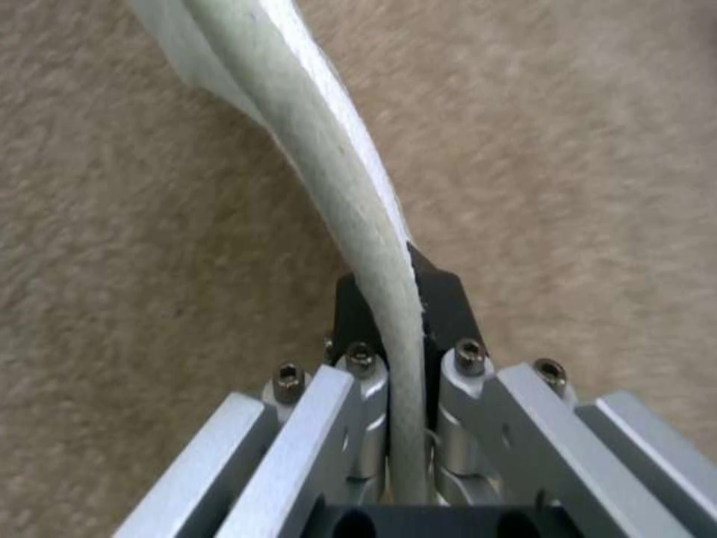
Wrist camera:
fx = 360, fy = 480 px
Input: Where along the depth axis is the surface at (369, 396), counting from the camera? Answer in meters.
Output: 0.090 meters
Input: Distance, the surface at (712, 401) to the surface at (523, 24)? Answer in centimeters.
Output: 15.0 centimeters
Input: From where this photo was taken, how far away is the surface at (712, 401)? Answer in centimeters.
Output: 14.1 centimeters
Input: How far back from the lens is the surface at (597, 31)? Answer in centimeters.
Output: 19.2 centimeters
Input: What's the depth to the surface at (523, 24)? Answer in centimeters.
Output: 18.1 centimeters
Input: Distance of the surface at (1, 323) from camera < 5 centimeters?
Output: no
